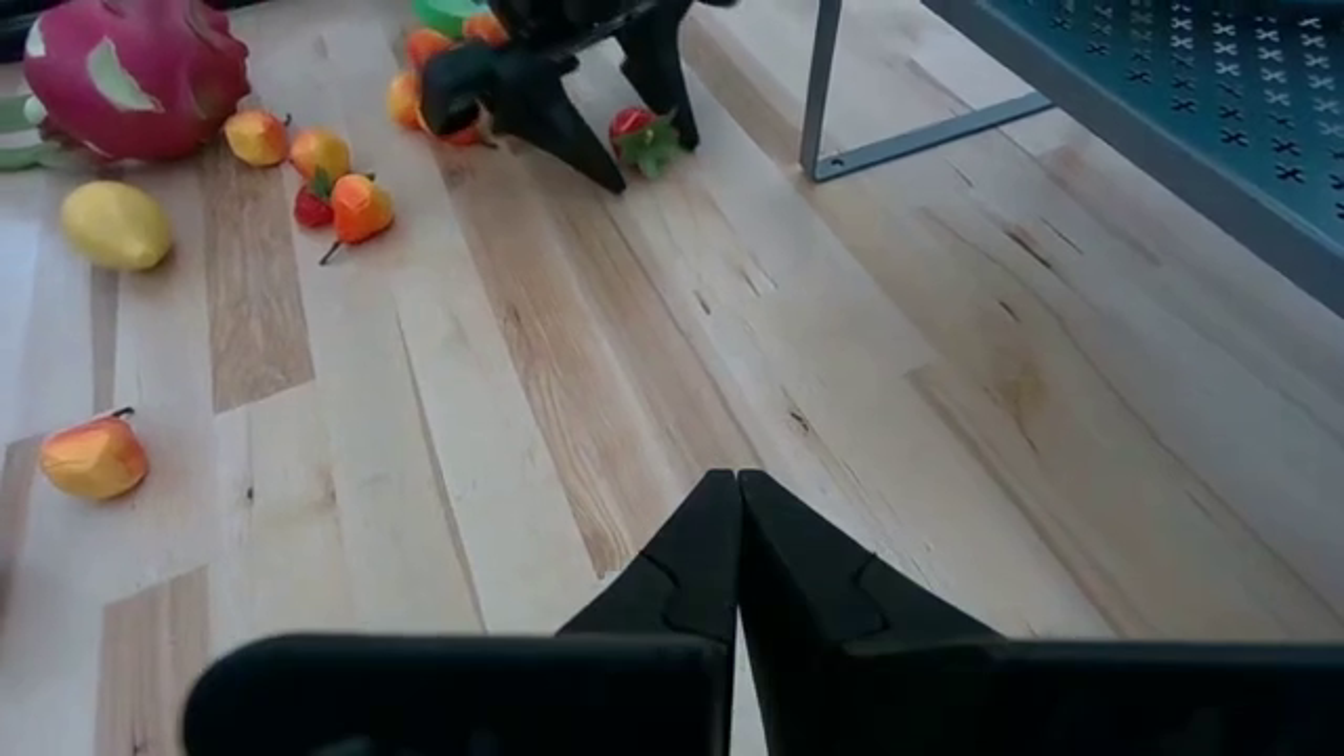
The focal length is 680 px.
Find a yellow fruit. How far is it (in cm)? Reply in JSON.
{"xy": [114, 221], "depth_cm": 34.0}
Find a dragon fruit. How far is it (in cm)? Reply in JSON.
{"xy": [133, 61], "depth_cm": 36.0}
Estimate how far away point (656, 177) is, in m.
0.387
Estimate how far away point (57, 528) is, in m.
0.278
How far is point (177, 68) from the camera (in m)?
0.371
